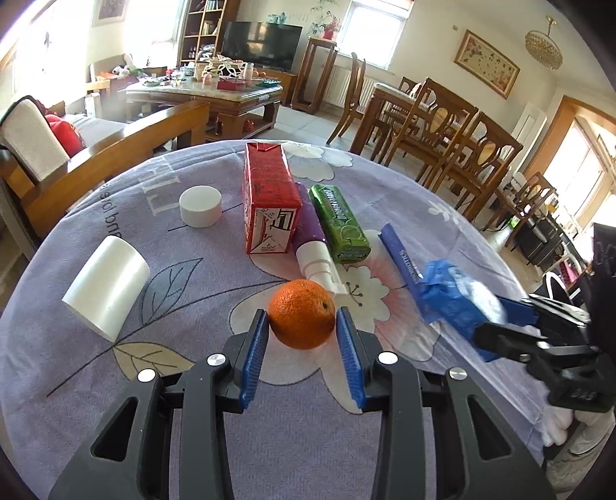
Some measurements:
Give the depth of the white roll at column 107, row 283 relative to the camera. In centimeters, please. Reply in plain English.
The white roll at column 107, row 283 has a depth from the camera of 8.6 cm.
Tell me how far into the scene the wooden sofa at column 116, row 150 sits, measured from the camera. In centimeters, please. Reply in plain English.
Looking through the camera, the wooden sofa at column 116, row 150 is about 48.7 cm away.
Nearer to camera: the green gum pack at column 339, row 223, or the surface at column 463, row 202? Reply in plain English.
Between the green gum pack at column 339, row 223 and the surface at column 463, row 202, the lens is nearest to the green gum pack at column 339, row 223.
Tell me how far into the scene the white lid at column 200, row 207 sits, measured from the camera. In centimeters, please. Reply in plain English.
The estimated depth of the white lid at column 200, row 207 from the camera is 15.3 cm.
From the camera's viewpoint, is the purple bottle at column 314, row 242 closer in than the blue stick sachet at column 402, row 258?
yes
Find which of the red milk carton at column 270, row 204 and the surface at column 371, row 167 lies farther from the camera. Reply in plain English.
Given the red milk carton at column 270, row 204 and the surface at column 371, row 167, the farther one from the lens is the surface at column 371, row 167.
